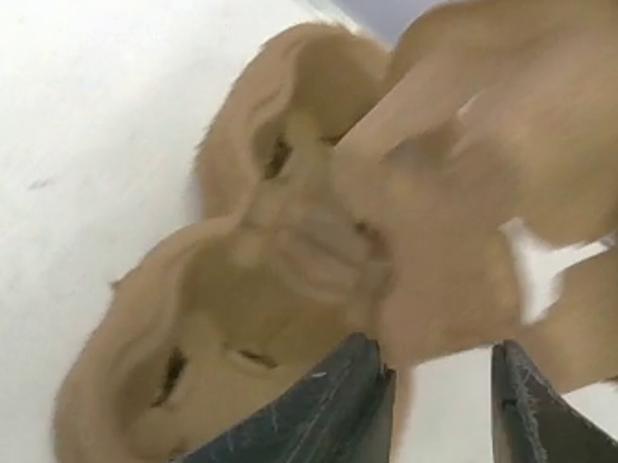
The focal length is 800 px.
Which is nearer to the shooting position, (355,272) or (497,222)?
(497,222)

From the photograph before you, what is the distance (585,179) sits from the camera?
0.148 meters

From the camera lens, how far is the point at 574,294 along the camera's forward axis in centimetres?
15.3

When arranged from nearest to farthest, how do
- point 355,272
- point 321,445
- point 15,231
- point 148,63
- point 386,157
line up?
point 321,445, point 386,157, point 355,272, point 15,231, point 148,63

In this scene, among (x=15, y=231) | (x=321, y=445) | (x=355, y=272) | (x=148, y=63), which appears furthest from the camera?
(x=148, y=63)

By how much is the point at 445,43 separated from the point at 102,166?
21.5cm

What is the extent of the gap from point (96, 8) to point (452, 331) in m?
0.292

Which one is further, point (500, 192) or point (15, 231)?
point (15, 231)

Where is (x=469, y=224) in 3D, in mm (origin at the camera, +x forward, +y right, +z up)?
(160, 33, 2)

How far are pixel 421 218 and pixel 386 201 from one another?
11mm

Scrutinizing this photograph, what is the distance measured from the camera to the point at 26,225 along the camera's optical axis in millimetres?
341

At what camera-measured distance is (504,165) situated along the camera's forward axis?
5.87 inches

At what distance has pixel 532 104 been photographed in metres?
0.149

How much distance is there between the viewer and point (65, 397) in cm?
25.8

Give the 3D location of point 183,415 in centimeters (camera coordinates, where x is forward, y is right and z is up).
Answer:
(29.4, -4.3, -6.6)

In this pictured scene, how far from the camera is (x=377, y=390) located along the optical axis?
0.131m

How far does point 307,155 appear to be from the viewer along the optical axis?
0.359 metres

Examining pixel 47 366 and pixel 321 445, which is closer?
pixel 321 445

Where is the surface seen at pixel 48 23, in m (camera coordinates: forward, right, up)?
(0.385, -0.112, 0.092)

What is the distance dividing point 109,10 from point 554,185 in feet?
0.991

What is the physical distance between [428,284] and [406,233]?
0.012 meters

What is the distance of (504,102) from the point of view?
156 millimetres

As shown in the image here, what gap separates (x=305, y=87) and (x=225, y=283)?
102 mm
